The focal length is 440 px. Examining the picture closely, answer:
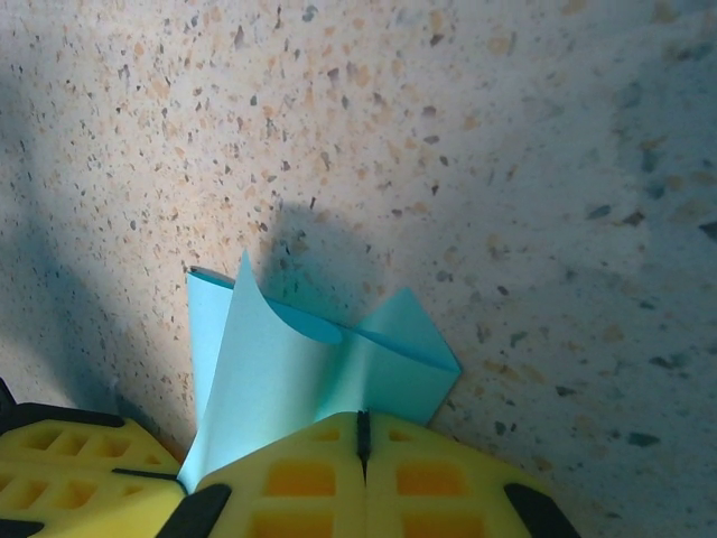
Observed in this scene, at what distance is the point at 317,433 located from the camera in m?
0.08

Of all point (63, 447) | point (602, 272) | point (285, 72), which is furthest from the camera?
point (63, 447)

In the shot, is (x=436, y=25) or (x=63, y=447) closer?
(x=436, y=25)

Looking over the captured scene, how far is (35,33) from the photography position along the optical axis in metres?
0.14

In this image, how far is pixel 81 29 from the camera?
127 mm

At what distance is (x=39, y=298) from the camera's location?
20.1cm

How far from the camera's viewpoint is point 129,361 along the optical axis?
159mm

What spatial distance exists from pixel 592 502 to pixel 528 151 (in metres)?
0.06

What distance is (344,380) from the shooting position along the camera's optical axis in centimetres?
9.3

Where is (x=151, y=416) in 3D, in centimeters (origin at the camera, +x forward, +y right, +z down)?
(15.9, -7.6, 5.2)

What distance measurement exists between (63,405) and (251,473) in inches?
8.04

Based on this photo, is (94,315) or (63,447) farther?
(94,315)

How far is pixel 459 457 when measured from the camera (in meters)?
0.07

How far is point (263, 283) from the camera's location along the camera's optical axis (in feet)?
0.34

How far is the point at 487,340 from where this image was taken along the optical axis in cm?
7.4

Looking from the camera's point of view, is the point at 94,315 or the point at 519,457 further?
the point at 94,315

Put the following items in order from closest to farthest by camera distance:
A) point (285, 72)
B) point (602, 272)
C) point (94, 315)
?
1. point (602, 272)
2. point (285, 72)
3. point (94, 315)

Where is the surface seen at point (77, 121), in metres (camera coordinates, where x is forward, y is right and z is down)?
(0.140, -0.091, -0.049)

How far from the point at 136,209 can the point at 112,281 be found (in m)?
0.04

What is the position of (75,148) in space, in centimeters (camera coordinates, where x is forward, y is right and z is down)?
(14.6, -9.6, -4.2)

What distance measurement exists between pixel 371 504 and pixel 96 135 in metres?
0.14

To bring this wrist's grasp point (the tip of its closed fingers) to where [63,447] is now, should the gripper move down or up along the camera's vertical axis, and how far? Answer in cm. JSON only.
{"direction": "down", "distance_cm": 2.2}

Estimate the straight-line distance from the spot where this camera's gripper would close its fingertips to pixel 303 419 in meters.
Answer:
0.02

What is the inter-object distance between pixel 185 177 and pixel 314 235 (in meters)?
0.04

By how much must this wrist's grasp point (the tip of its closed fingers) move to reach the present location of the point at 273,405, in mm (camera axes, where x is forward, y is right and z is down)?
(5, -21, -5)

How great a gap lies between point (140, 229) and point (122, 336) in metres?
0.05

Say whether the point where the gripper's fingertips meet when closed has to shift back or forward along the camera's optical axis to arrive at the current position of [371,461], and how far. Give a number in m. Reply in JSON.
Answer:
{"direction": "back", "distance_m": 0.023}
